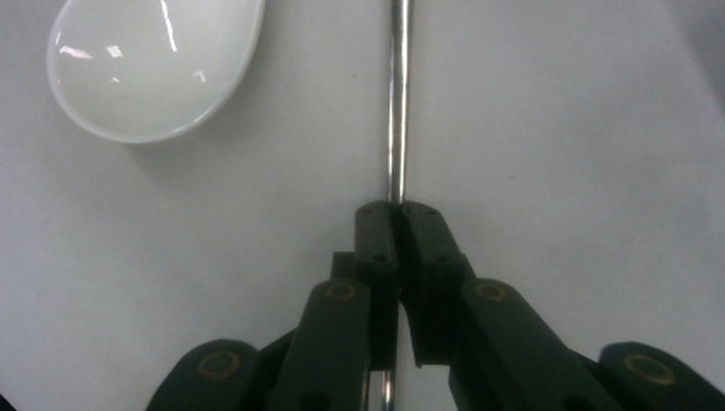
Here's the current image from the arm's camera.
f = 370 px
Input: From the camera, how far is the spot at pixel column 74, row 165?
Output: Around 109 millimetres.
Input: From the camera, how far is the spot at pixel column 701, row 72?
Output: Around 99 millimetres.
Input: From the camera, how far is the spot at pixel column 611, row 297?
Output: Around 111 millimetres.
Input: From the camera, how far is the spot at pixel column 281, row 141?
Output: Around 106 millimetres.
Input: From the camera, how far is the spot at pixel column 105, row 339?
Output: Around 119 millimetres.
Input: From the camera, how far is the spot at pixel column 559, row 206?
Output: Around 107 millimetres.
